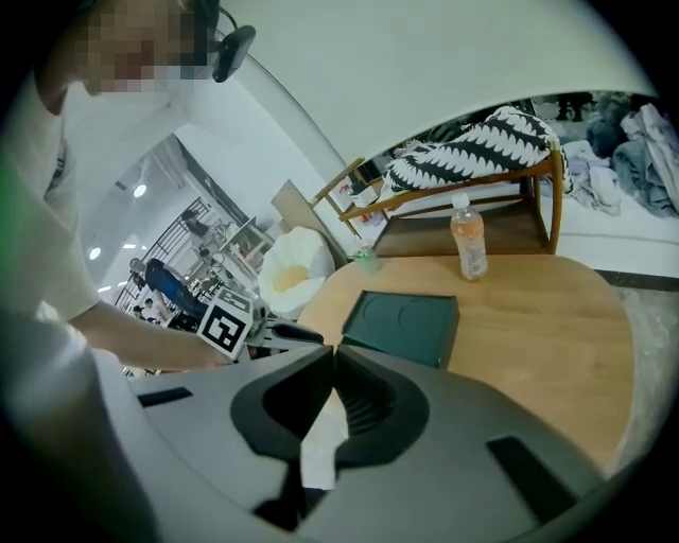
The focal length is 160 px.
> Camera distance of the bottle near column 468, row 242? In m, please.
0.260 m
> Camera distance of the container near column 404, row 327? In m, please.
0.314 m
> Camera distance of point column 271, row 231? In m, please.
2.017 m
> Camera distance of point column 293, row 133? In m, please.
0.787 m
